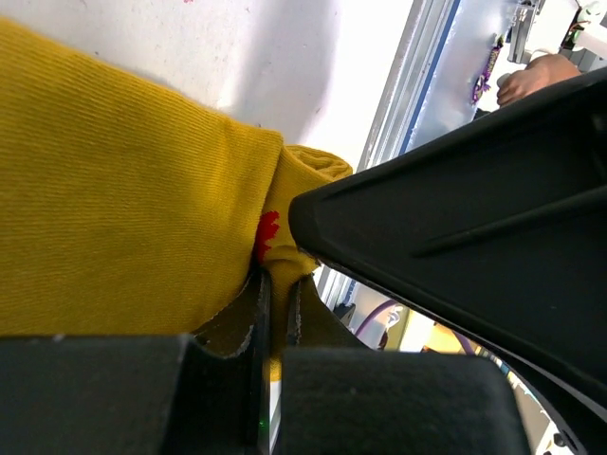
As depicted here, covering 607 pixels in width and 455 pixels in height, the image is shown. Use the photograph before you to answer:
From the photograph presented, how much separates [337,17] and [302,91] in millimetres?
32

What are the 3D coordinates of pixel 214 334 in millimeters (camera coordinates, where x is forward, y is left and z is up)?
(80, 19, -22)

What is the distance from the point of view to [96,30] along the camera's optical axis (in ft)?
0.225

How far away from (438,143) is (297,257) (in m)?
0.058

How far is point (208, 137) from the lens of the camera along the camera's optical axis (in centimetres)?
9.8

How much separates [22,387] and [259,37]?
0.104 m

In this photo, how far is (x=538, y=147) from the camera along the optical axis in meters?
0.085

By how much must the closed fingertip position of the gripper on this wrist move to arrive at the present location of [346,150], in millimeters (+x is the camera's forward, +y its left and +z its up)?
(57, -31, 62)

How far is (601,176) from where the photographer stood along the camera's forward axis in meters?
0.080

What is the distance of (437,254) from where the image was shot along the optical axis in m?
0.087

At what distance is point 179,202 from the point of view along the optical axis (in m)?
0.097

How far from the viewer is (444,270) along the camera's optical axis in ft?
0.283

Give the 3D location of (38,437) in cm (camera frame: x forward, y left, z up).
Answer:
(2.9, 2.1, -1.7)

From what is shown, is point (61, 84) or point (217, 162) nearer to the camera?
point (61, 84)

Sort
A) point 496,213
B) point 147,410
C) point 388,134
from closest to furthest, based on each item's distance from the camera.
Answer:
point 147,410
point 496,213
point 388,134

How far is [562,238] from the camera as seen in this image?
80 millimetres

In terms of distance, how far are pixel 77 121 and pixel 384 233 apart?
70mm

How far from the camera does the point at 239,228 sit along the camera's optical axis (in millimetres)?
120

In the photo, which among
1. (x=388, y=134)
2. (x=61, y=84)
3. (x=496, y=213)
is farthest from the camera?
(x=388, y=134)

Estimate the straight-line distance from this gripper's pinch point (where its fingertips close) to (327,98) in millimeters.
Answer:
78

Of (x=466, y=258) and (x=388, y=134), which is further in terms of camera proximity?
(x=388, y=134)

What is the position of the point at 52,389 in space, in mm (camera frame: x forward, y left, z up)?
(32, 22, -14)

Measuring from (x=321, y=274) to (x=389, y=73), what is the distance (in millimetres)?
135

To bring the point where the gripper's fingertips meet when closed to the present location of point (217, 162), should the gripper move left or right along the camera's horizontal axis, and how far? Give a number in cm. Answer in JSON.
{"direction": "left", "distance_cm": 1.8}

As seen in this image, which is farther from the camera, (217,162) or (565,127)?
(217,162)

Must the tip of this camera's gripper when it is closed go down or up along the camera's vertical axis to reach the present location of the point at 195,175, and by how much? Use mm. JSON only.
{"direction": "up", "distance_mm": 32}
